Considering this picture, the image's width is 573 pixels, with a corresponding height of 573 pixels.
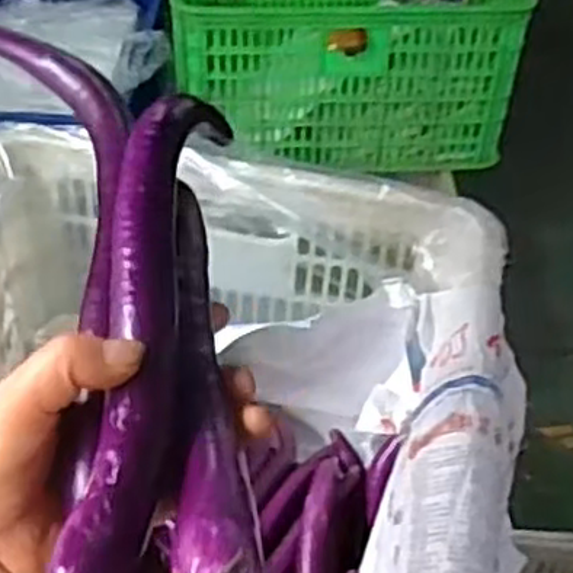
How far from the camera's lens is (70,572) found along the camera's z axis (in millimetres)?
292

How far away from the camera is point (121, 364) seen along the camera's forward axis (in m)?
0.331

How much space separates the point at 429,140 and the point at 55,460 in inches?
58.48

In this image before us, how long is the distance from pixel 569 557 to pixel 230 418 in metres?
1.011

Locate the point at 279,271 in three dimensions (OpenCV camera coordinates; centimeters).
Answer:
(-0.6, -1.3, 81.9)

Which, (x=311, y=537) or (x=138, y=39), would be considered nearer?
(x=311, y=537)

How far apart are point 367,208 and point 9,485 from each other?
479 millimetres

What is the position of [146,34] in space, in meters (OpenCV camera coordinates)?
(-0.259, -0.463, 1.797)

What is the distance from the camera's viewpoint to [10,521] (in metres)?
0.329

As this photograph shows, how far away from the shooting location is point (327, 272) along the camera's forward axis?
0.807 meters

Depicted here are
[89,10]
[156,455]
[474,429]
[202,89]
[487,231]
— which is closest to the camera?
[156,455]

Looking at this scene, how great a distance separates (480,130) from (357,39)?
28.6 cm

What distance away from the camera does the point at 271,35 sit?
1649 millimetres

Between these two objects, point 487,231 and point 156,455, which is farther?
point 487,231

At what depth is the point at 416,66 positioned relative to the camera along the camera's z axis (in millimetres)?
1657

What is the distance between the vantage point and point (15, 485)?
0.329 meters

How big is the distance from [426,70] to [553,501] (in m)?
0.775

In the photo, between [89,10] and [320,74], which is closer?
[320,74]

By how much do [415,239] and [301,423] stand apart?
0.230m

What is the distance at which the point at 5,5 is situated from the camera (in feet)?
6.239

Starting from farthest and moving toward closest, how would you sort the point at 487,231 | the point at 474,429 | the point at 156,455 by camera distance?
the point at 487,231 > the point at 474,429 > the point at 156,455

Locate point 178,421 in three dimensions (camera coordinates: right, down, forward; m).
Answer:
(-0.039, 0.048, 0.340)

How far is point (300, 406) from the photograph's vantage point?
885 mm
